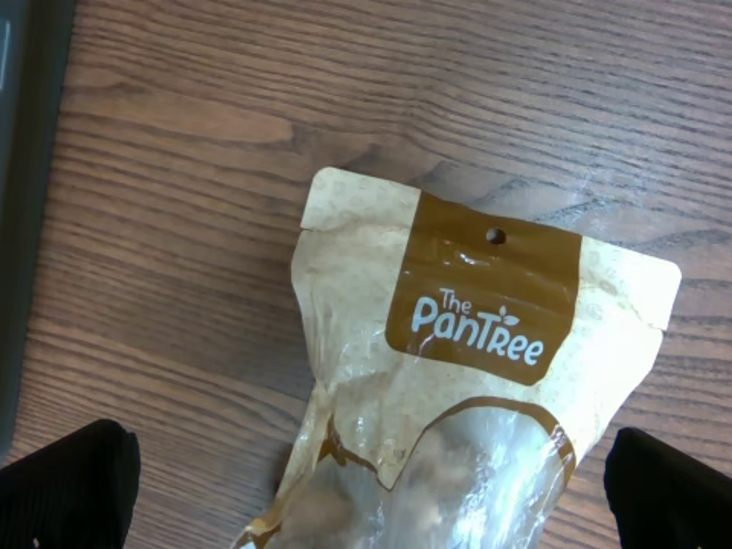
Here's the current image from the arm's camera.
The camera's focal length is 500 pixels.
### what is distance of the point at 189,128 to the camera
Roughly is fine.
23cm

### what is distance of the pouch @ 487,366 to the camera
Roughly is fine.
19cm

### what is distance of the point at 554,426 to the camera
Roughly is fine.
20cm

### what is distance of the point at 658,189 to the camera
Roughly is fine.
20cm

### what is distance of the point at 46,194 to the camera
Roughly is fine.
24cm

